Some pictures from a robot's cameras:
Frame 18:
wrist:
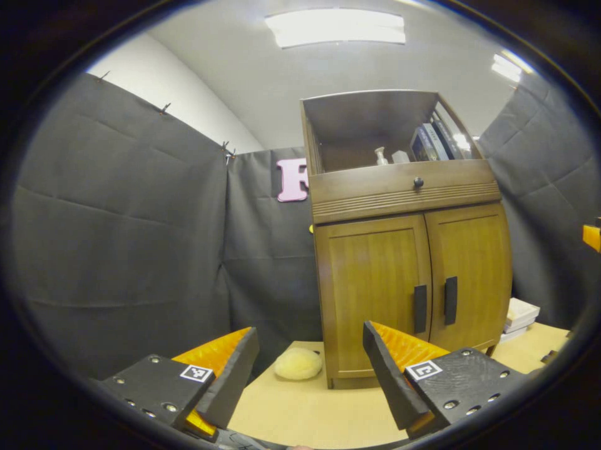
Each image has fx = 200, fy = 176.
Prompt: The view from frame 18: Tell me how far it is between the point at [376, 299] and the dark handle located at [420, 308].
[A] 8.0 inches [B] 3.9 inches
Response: B

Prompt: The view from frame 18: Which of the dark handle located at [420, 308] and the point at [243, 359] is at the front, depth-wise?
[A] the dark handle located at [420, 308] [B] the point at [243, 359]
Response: B

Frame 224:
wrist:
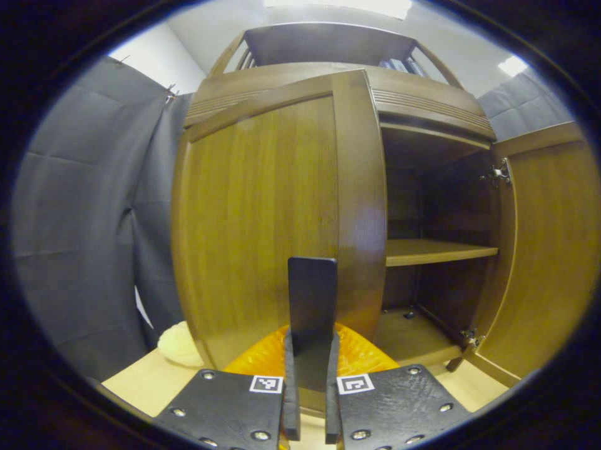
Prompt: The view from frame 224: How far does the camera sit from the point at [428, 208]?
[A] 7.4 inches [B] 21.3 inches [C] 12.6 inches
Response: B

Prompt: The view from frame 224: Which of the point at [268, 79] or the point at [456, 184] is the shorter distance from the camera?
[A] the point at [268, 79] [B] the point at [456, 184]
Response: A

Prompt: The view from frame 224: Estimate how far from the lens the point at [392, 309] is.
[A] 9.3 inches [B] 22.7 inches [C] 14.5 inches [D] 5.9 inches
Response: B

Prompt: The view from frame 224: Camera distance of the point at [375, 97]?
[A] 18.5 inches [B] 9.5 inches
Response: B

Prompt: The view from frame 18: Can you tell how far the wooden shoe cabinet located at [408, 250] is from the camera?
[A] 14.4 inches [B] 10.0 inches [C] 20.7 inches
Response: A

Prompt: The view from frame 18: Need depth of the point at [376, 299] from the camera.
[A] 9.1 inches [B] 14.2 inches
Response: B

